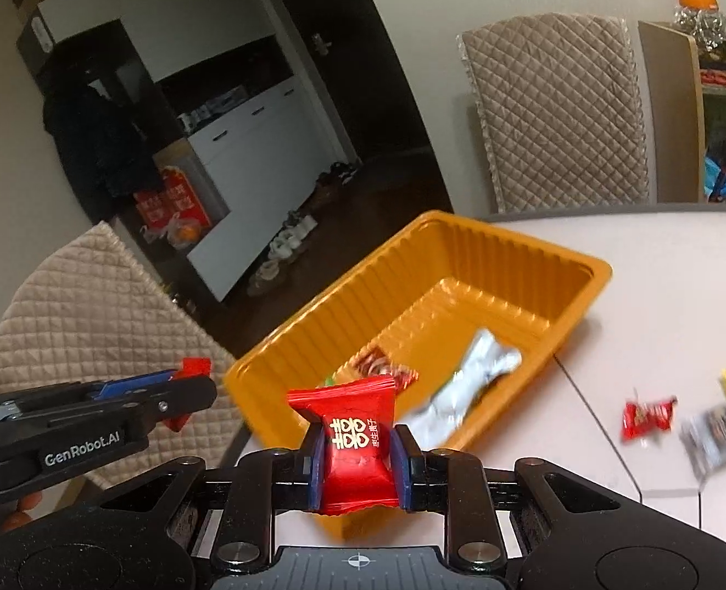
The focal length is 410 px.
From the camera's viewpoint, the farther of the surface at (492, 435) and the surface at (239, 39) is the surface at (239, 39).
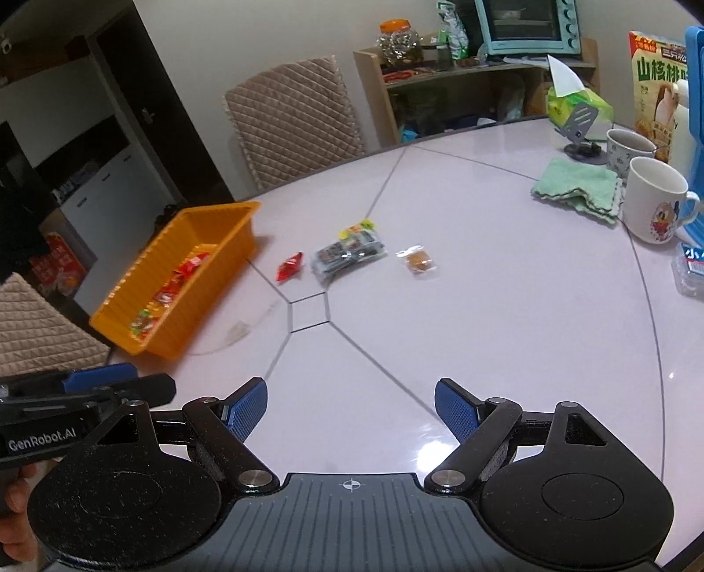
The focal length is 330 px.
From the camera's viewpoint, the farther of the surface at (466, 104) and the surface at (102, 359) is the surface at (466, 104).
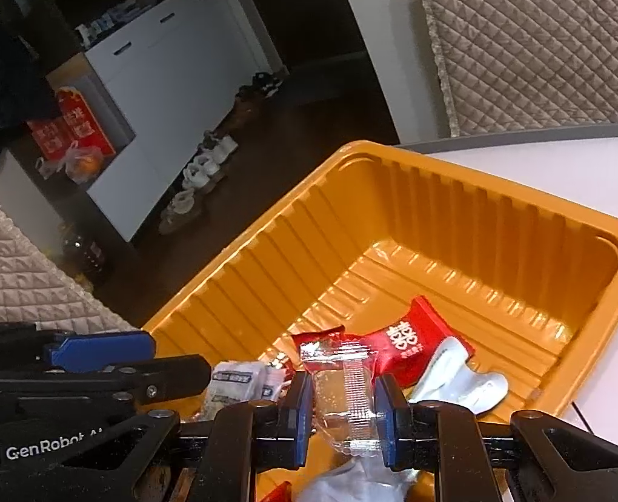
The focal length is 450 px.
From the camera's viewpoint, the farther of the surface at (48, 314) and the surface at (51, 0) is the surface at (51, 0).
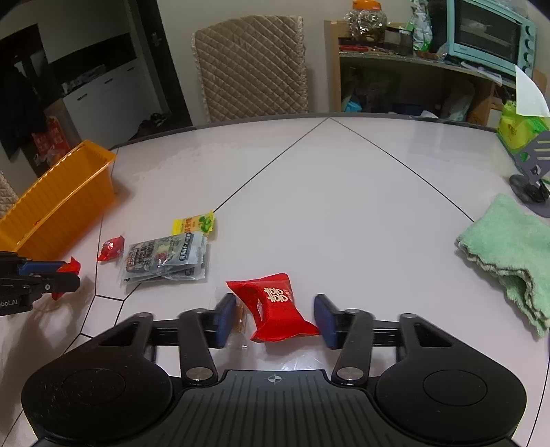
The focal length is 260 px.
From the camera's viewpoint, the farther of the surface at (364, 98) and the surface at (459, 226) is the surface at (364, 98).
